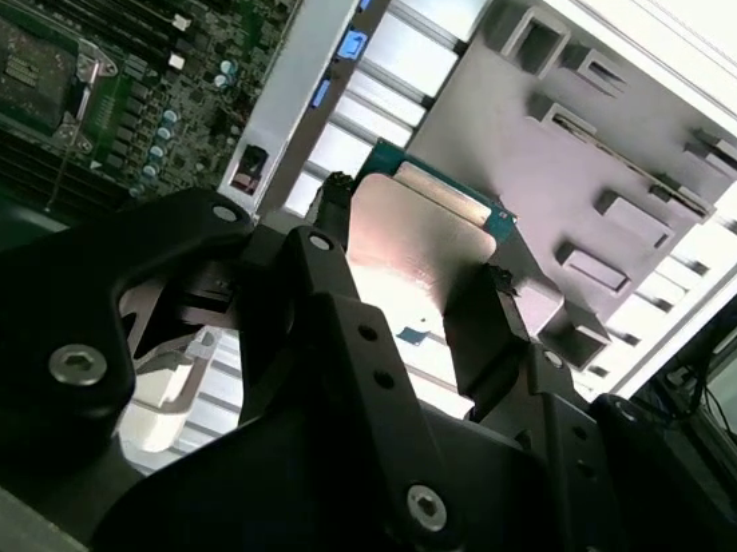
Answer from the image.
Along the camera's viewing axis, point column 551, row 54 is 0.305 m out.
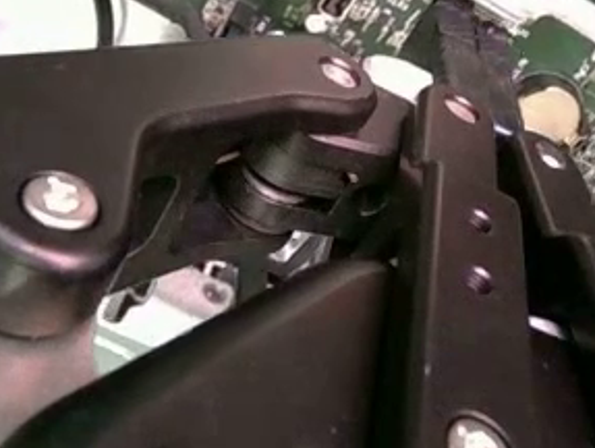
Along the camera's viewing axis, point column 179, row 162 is 0.095 m out.
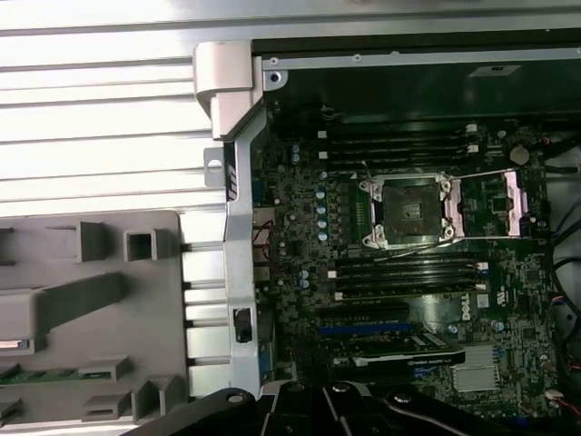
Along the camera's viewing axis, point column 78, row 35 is 0.382 m out.
